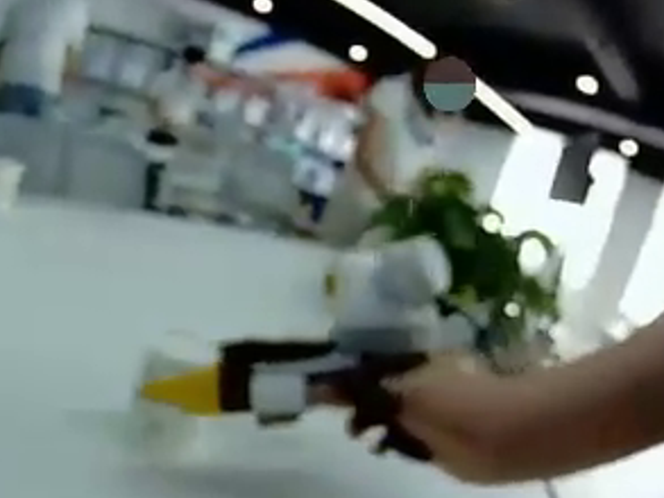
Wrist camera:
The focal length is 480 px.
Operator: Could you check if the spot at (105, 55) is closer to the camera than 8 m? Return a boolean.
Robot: true
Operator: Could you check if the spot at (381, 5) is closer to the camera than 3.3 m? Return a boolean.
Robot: false
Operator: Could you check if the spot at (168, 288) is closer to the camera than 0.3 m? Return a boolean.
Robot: false
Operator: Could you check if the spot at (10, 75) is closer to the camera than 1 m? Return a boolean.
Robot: false
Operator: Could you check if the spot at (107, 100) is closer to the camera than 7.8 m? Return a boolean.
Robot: true
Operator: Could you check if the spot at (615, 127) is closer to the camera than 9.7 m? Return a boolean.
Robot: true
